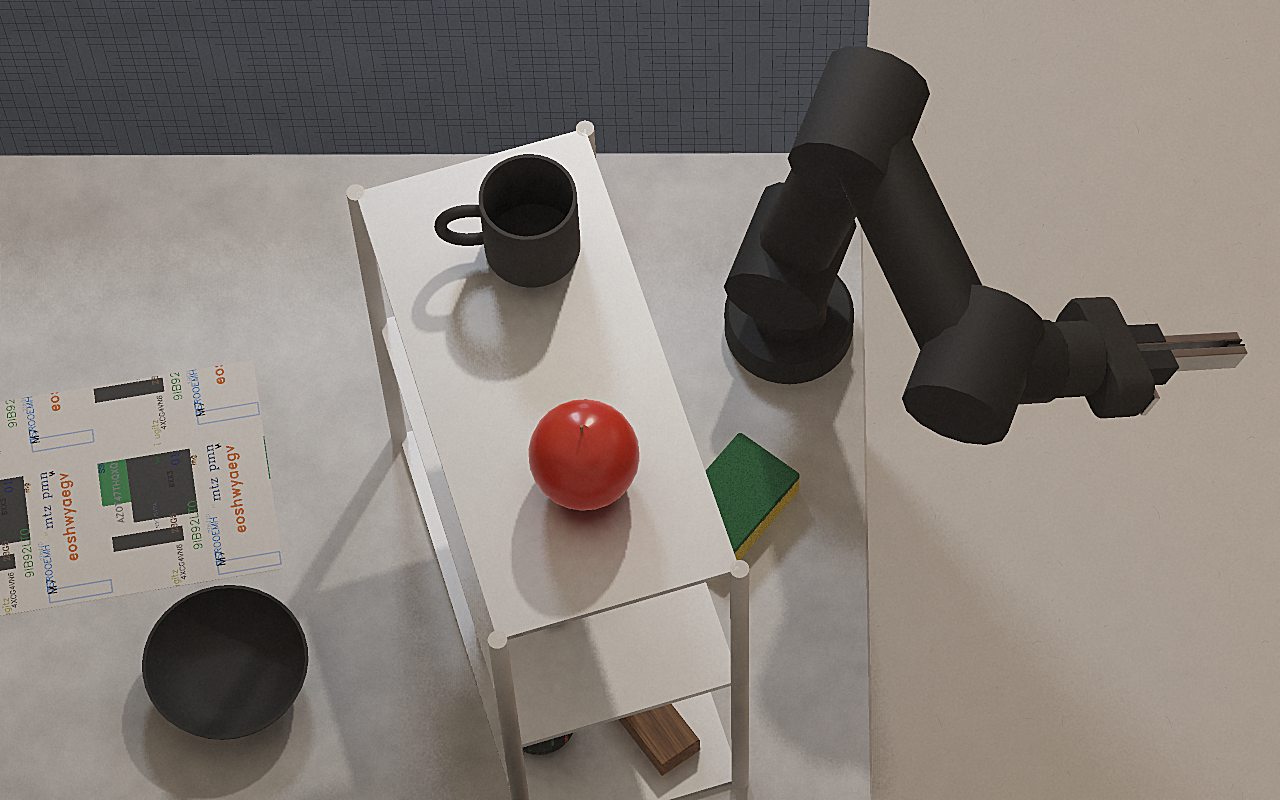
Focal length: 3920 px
Prompt: Estimate the camera's range to the mug at pixel (523, 221). Answer in a sentence.
Response: It's 10.1 ft away.

Prompt: Estimate the camera's range to the bowl at pixel (225, 662). Answer in a sentence.
Response: It's 11.2 ft away.

Prompt: Estimate the camera's range to the spot at (135, 95). Answer in a sentence.
Response: It's 12.7 ft away.

Prompt: Estimate the camera's range to the spot at (320, 795). Answer in a sentence.
Response: It's 11.0 ft away.

Prompt: Estimate the camera's range to the spot at (395, 512). Answer in a sentence.
Response: It's 11.4 ft away.

